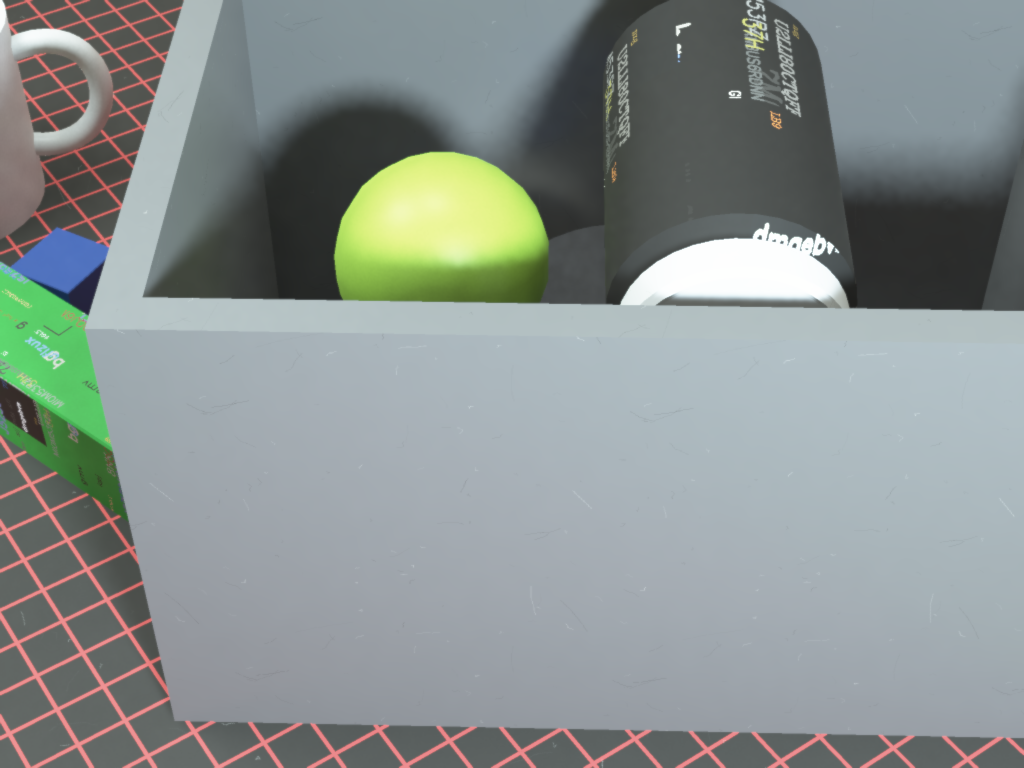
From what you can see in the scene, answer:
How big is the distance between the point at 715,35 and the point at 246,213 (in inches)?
7.13

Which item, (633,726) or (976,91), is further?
(976,91)

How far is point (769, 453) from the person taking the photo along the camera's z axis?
1.538 ft

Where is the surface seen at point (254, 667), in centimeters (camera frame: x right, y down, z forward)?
(-8.0, 8.8, 54.0)

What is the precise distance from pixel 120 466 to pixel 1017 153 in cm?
34.2

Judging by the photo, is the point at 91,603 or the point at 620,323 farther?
the point at 91,603

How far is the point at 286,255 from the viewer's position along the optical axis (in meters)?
0.67

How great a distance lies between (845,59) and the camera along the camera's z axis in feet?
1.97

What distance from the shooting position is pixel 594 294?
0.56 m

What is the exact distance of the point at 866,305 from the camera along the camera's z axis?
26.72 inches

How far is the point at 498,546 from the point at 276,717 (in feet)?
0.37

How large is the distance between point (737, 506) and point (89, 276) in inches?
12.10

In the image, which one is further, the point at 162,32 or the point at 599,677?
the point at 162,32

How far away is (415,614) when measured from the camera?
0.52 meters

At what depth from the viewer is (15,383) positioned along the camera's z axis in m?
0.62

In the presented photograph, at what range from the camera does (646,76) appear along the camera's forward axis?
0.52 meters

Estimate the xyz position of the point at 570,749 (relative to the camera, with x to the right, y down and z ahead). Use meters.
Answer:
(0.019, 0.116, 0.553)
